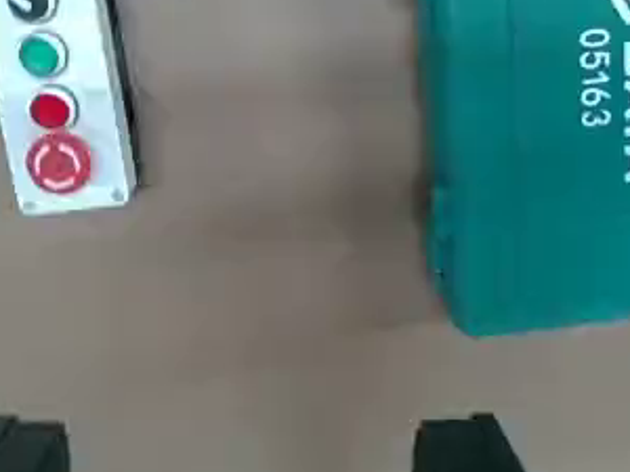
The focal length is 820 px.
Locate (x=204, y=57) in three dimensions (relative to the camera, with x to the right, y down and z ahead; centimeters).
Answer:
(-7.6, -12.3, 55.2)

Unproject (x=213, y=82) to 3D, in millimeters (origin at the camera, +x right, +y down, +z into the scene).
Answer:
(-71, -107, 558)

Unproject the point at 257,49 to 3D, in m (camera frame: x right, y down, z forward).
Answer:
(-0.040, -0.129, 0.551)

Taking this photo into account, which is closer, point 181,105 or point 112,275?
point 181,105

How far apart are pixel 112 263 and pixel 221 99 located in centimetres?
14.9

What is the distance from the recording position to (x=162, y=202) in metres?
0.589

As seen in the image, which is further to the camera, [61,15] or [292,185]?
[292,185]

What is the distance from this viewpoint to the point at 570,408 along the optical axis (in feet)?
2.205

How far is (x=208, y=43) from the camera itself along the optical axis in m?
0.548

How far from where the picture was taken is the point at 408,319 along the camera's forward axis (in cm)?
63.4

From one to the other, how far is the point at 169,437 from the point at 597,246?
36.1cm

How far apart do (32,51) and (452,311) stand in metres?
0.320

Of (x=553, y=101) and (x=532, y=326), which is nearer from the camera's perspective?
(x=553, y=101)

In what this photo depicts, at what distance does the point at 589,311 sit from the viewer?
1.826 ft

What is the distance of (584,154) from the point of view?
51.7cm

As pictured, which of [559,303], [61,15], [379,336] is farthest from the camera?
[379,336]

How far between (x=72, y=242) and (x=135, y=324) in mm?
80

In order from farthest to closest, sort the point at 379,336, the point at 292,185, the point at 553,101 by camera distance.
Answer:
the point at 379,336
the point at 292,185
the point at 553,101

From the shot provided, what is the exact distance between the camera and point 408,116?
0.575 metres

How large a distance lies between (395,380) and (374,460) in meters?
0.076

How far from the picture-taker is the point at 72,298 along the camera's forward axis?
613 mm

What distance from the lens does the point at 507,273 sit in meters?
0.543

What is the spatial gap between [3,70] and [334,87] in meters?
0.219
